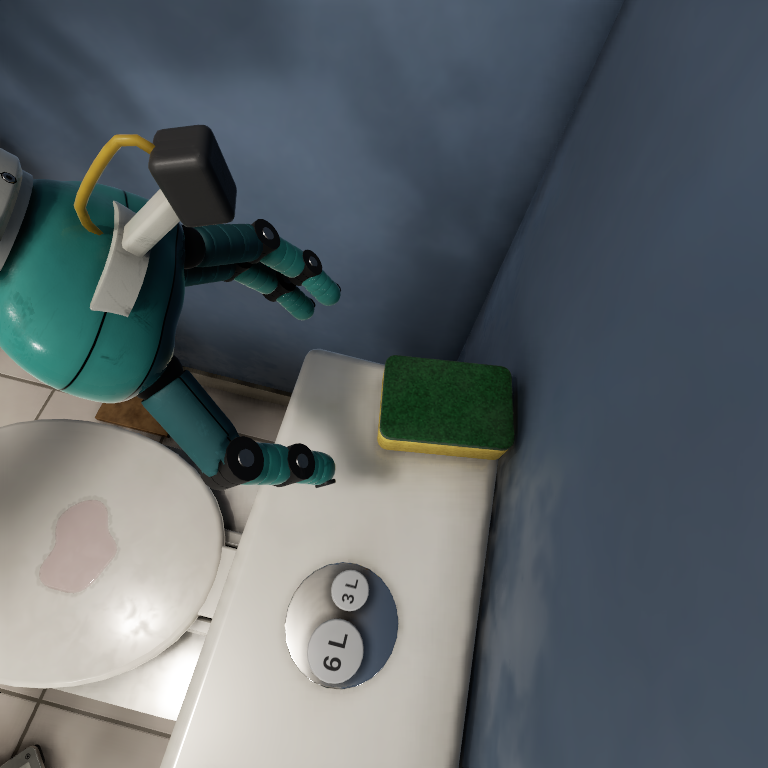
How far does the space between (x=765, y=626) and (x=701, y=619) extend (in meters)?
0.020

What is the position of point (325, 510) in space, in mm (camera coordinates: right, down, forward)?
(-41, 88, 326)

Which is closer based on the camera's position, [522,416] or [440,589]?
[440,589]

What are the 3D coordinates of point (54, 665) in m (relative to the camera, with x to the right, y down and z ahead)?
(-0.408, 0.349, 0.580)

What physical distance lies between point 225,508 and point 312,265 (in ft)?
1.806

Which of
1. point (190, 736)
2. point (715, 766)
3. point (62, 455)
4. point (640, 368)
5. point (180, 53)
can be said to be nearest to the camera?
point (715, 766)

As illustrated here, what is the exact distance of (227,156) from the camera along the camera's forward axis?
1.779ft

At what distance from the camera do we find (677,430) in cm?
15.2

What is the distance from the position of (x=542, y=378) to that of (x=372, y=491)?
141mm

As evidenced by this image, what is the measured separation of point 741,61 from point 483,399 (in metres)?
0.219

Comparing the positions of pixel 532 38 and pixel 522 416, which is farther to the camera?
pixel 532 38

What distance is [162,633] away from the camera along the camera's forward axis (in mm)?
603

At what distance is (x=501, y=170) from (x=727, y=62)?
1.035ft

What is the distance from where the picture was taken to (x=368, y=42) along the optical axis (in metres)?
0.399

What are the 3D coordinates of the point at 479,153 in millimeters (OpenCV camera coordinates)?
(95, -230, 466)

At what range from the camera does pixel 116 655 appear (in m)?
0.589

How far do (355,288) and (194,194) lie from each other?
22.57 inches

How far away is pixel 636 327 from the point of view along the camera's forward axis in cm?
19.7

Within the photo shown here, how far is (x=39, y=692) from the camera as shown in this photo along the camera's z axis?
0.907 meters

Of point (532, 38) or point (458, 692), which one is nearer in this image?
point (458, 692)

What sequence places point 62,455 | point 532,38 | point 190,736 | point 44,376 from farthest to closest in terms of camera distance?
point 62,455
point 532,38
point 190,736
point 44,376

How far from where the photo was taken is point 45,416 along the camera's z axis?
1.140m

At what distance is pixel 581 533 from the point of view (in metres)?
0.201
